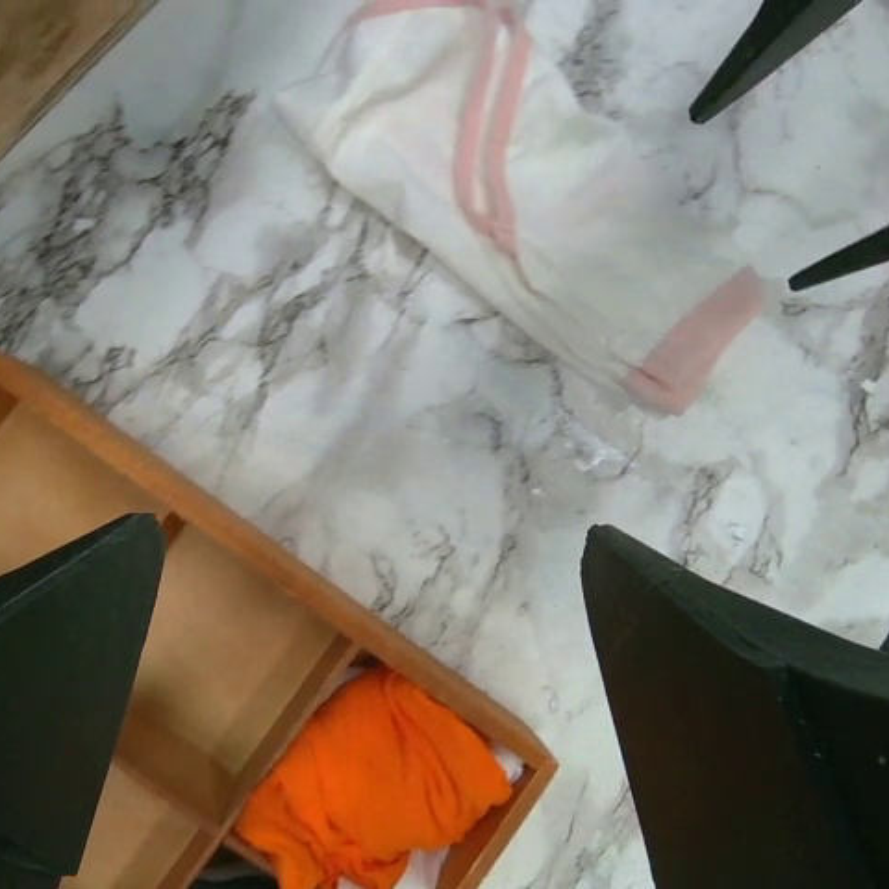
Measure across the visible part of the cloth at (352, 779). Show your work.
Real span ~ 6.2 cm
Opposite edges: (306, 726), (413, 849)
Span in the image = sqrt((413 - 306)**2 + (849 - 726)**2) = 163 px
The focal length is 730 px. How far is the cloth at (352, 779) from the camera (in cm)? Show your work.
Distance from the camera = focal length * real span / span in the image = 730 * 6.2 / 163 = 27.8 cm
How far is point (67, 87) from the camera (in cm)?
30.2
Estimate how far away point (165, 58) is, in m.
0.309
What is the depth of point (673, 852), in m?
0.099
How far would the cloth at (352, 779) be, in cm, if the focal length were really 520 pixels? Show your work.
Distance from the camera = focal length * real span / span in the image = 520 * 6.2 / 163 = 19.8 cm
